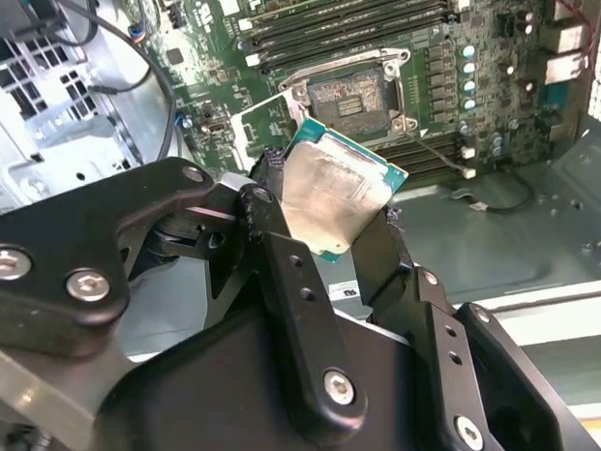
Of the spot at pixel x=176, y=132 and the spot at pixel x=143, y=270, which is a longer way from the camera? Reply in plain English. Comparing the spot at pixel x=143, y=270 and the spot at pixel x=176, y=132, the more distant object is the spot at pixel x=176, y=132.
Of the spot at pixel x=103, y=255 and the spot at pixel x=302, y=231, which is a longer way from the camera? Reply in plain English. Comparing the spot at pixel x=302, y=231 and the spot at pixel x=103, y=255, the more distant object is the spot at pixel x=302, y=231.
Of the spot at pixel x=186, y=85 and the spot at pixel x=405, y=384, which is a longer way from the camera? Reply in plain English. Comparing the spot at pixel x=405, y=384 and the spot at pixel x=186, y=85, the more distant object is the spot at pixel x=186, y=85.
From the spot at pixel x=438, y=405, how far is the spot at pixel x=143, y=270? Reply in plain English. The real-world distance between the spot at pixel x=438, y=405 and the spot at pixel x=143, y=270 is approximately 71mm.
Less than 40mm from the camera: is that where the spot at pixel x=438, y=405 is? no
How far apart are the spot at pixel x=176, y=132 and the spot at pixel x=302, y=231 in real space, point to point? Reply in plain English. The spot at pixel x=176, y=132 and the spot at pixel x=302, y=231 are 230mm apart.
